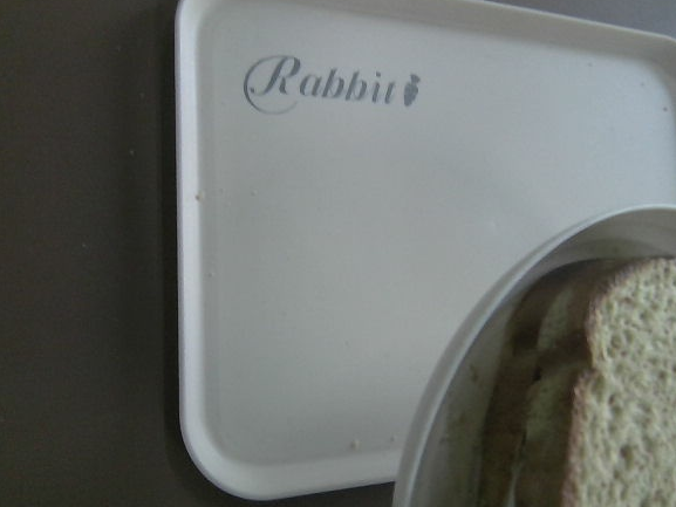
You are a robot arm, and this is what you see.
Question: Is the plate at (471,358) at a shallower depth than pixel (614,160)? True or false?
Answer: True.

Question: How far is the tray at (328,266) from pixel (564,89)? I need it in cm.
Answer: 17.3 centimeters.

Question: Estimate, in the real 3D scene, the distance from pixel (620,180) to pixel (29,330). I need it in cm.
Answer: 30.4 centimeters.

